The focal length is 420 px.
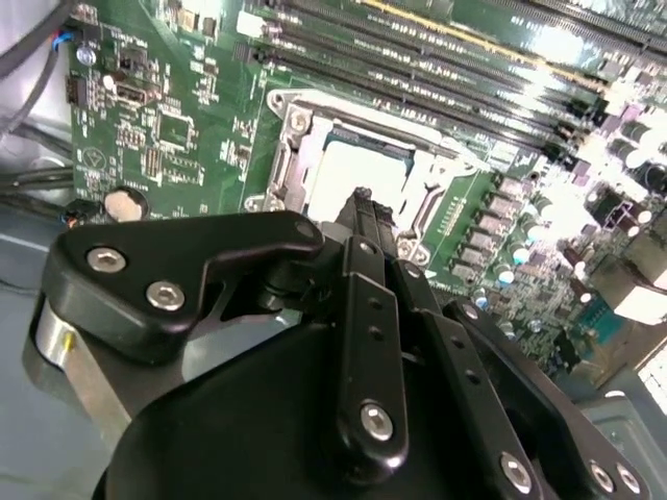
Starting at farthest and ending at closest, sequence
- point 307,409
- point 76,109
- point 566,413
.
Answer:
point 76,109
point 566,413
point 307,409

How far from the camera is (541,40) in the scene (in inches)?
6.50

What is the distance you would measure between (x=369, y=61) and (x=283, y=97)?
0.041 meters

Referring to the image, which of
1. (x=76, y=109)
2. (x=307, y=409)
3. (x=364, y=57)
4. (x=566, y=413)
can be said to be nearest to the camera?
(x=307, y=409)

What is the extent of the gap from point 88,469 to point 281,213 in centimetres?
12.9

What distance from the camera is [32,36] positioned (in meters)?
0.151

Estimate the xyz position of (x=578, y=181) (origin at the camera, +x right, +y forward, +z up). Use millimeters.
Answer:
(118, 195, 32)

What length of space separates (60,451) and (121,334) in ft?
0.427

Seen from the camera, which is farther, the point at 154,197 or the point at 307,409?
the point at 154,197

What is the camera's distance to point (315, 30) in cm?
16.8

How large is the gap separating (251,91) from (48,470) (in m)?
0.172

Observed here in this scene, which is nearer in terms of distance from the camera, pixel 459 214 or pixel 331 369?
pixel 331 369

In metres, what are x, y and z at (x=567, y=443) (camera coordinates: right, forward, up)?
(0.047, 0.082, -0.039)

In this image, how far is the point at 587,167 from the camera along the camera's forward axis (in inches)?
6.85

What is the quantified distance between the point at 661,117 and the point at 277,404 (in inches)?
8.11

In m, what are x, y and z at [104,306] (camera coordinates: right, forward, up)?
(-0.036, 0.066, -0.009)

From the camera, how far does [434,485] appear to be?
6.5 centimetres

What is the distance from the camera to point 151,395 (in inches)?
2.60

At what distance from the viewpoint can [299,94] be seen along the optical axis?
0.184 metres

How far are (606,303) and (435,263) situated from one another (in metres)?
0.096

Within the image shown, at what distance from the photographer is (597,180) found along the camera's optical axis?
195 mm

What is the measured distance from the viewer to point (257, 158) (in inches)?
8.02

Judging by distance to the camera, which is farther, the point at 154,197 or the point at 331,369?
the point at 154,197
